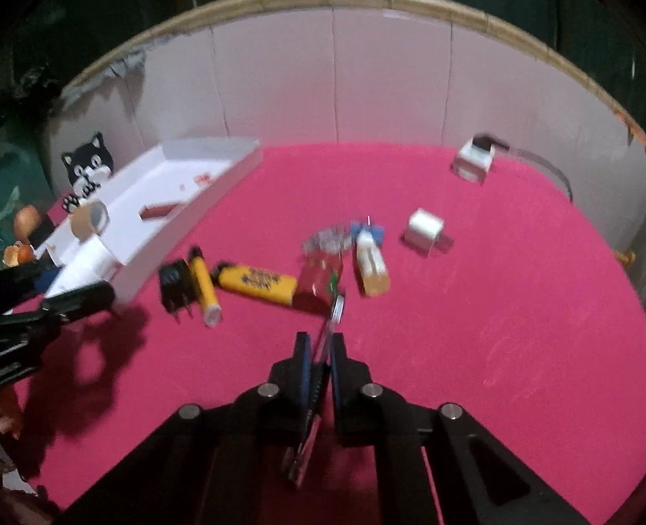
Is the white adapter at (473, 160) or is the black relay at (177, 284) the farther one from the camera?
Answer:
the white adapter
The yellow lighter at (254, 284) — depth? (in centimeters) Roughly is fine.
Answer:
20 centimeters
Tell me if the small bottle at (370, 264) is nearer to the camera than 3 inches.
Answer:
no
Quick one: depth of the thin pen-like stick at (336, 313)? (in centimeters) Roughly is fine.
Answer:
17 centimeters
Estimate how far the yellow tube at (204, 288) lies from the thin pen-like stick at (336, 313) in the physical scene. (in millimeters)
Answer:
103 millimeters
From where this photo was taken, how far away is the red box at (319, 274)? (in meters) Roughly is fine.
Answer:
0.18 meters
